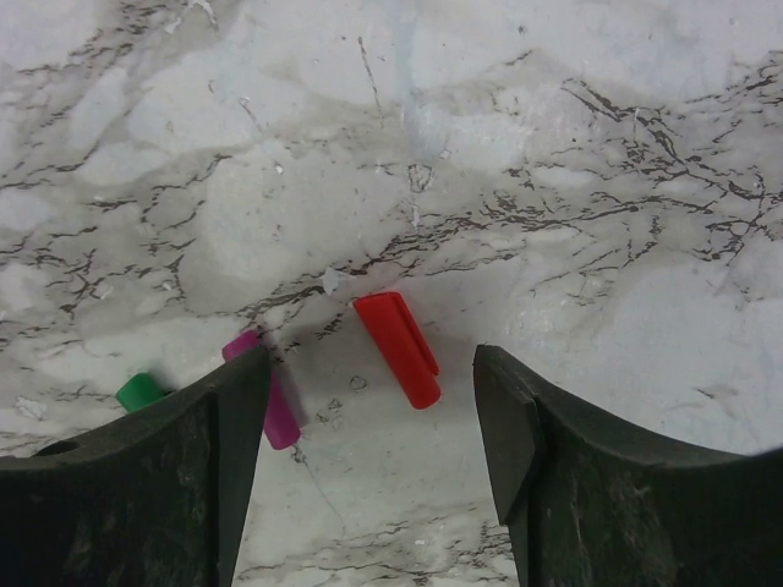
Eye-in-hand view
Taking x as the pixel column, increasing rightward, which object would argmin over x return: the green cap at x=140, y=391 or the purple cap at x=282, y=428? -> The green cap.
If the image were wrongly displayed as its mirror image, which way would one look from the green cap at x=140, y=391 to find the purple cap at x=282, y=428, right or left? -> Left.
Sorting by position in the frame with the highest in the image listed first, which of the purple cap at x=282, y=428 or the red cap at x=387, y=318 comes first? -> The red cap.
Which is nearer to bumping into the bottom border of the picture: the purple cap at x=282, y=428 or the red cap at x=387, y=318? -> The purple cap.
